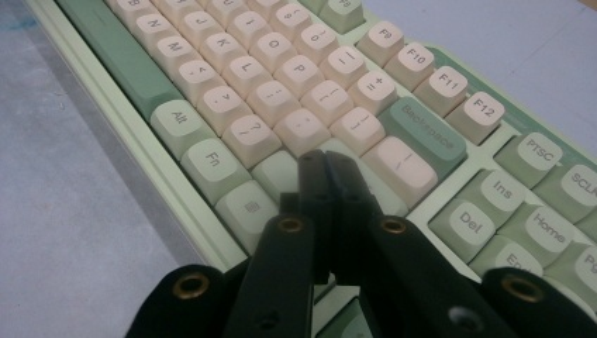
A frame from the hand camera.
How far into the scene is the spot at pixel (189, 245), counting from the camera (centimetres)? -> It's roughly 12.2 centimetres from the lens.
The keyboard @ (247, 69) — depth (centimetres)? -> 13.4 centimetres from the camera.
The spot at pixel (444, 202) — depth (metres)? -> 0.118 metres or so.
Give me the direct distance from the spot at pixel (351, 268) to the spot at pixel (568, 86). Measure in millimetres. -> My estimate is 233 millimetres.
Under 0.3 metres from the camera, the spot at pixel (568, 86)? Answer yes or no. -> yes
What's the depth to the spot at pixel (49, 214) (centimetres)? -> About 12.1 centimetres.
